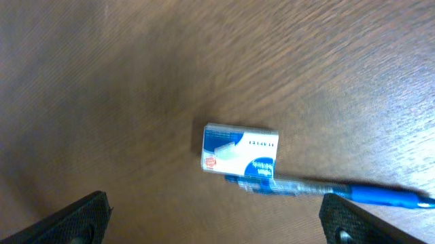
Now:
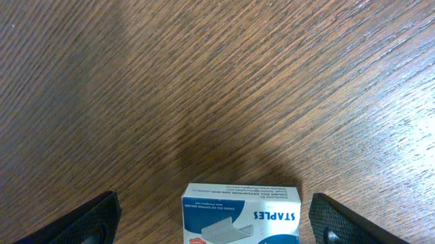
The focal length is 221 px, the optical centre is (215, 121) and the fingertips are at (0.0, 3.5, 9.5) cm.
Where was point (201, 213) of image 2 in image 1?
[215, 139]
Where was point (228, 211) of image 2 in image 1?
[233, 139]
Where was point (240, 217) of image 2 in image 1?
[240, 142]
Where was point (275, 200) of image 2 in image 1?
[263, 134]
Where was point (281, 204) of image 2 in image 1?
[267, 136]
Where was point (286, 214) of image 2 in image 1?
[268, 144]
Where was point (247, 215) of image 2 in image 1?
[245, 142]
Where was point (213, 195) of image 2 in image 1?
[224, 129]
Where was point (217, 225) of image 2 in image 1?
[224, 146]
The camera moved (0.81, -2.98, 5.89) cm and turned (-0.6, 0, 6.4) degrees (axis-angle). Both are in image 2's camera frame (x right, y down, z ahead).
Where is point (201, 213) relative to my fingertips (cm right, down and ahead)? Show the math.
Match in image 1: (215, 139)
Lens distortion: small
With the camera's turn undone = (215, 139) rotated by (0.6, 0, -6.4) degrees = (217, 137)
Disparity in y = 137 - 213 = -76 px
Pixels from centre = 137 - 121 = 16 px
Depth = (focal length · move down - pixels from centre · move ahead) / disparity = (221 · (-2.98) - 16 · 5.89) / (-76) = (-658.58 - 94.24) / (-76) = -752.82 / (-76) = 9.9 cm
Right of the camera = (x - centre x) · depth / focal length = (201 - 215) · 9.9 / 221 = -0.6 cm
Down from the camera = (y - centre y) · depth / focal length = (213 - 121) · 9.9 / 221 = 4.1 cm
From the fingertips = (right, down, depth) - fingertips = (-0.6, 4.1, 9.9) - (0.0, 3.5, 9.5) = (-0.6, 0.6, 0.4) cm
If I closed now, would that point be between the fingertips? yes
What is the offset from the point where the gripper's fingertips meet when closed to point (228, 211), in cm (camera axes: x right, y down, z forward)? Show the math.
Match in image 1: (233, 139)
Lens distortion: small
With the camera's turn undone = (233, 139) rotated by (0.6, 0, -6.4) degrees = (235, 135)
Disparity in y = 135 - 211 = -76 px
Pixels from centre = 135 - 121 = 14 px
Depth = (focal length · move down - pixels from centre · move ahead) / disparity = (221 · (-2.98) - 14 · 5.89) / (-76) = (-658.58 - 82.46) / (-76) = -741.04 / (-76) = 9.8 cm
Right of the camera = (x - centre x) · depth / focal length = (228 - 215) · 9.8 / 221 = 0.6 cm
Down from the camera = (y - centre y) · depth / focal length = (211 - 121) · 9.8 / 221 = 4.0 cm
From the fingertips = (right, down, depth) - fingertips = (0.6, 4.0, 9.8) - (0.0, 3.5, 9.5) = (0.6, 0.5, 0.3) cm
If I closed now, would that point be between the fingertips? yes
